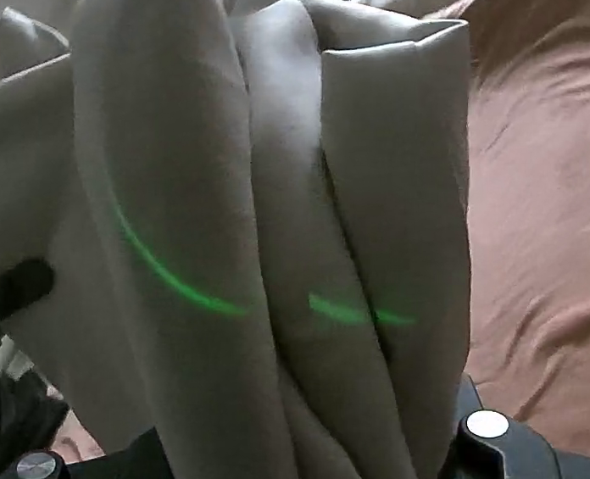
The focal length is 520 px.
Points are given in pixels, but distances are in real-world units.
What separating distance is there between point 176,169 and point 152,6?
0.080 ft

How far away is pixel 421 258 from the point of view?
84 millimetres

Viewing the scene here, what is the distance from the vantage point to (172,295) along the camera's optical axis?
0.238 ft

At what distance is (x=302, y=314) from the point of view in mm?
80

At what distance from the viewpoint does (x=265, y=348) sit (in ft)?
0.245

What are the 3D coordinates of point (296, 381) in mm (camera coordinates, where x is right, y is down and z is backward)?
(0, 23, -82)

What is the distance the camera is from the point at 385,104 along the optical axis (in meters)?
0.081

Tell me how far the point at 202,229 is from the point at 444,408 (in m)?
0.049

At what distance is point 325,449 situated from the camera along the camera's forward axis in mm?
78

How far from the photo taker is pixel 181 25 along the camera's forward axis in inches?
2.79

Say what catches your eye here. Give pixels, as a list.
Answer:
- garment (258, 147)

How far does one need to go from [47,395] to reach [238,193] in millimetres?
1117

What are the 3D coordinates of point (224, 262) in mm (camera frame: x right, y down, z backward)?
(-10, 3, -73)

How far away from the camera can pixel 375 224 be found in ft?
0.275
